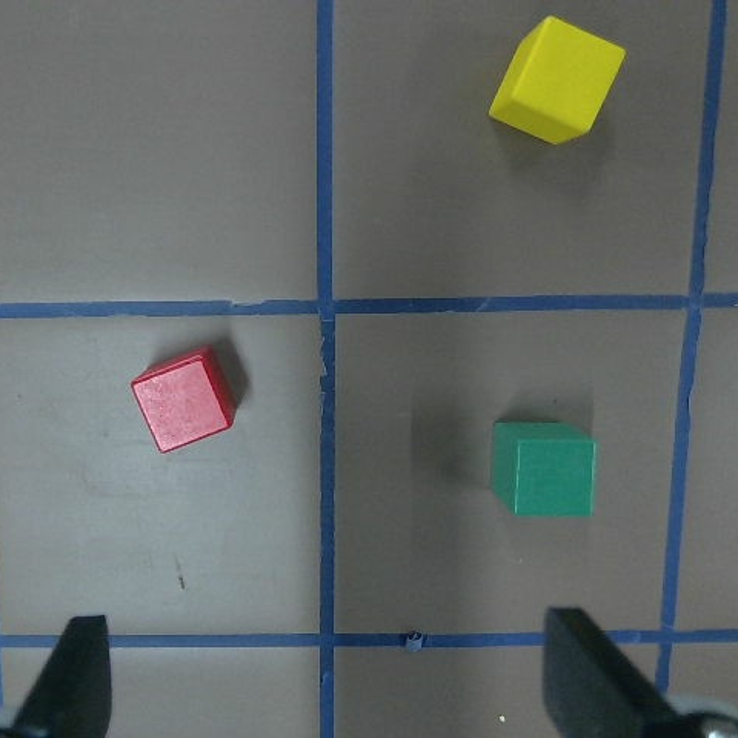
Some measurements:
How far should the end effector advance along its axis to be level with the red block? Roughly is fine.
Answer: 11 inches
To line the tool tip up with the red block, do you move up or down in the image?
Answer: up
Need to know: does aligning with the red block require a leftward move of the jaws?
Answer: yes
